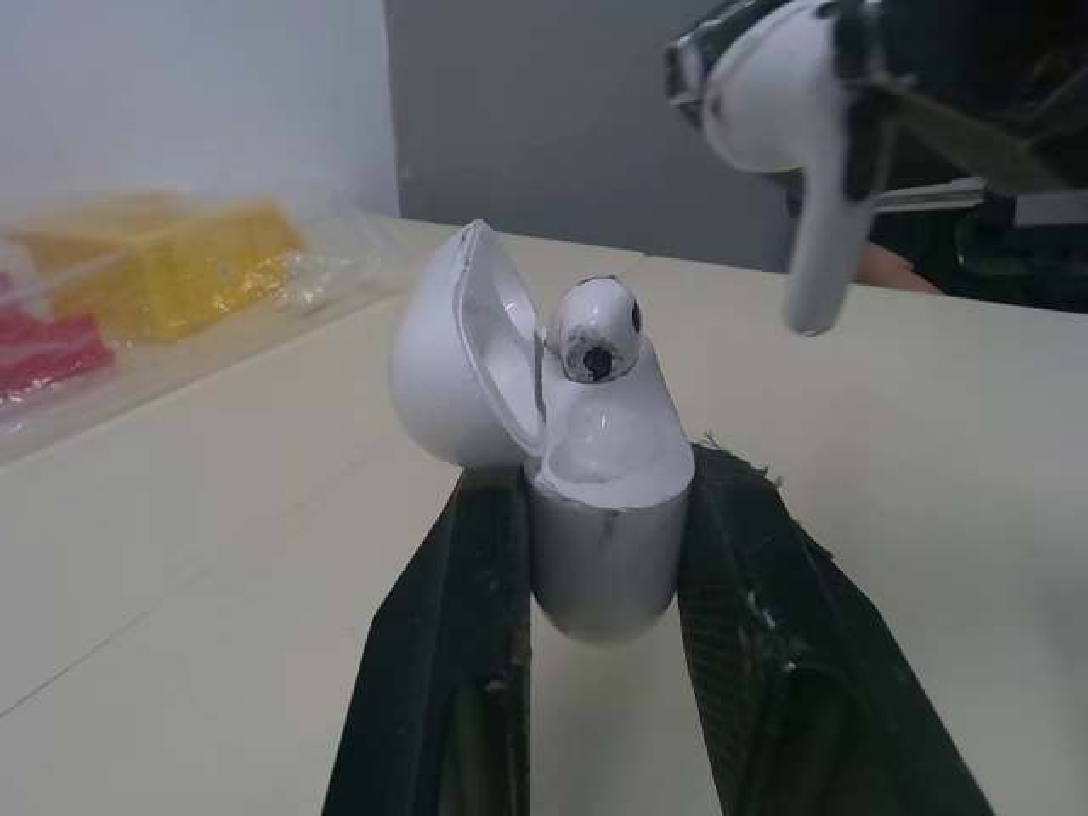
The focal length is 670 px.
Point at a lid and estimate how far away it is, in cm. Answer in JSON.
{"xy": [466, 352], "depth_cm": 7.2}
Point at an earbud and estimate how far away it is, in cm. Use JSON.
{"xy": [595, 330], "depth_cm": 7.8}
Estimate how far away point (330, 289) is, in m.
0.550
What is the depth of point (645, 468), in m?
0.074
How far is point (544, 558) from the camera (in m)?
0.078
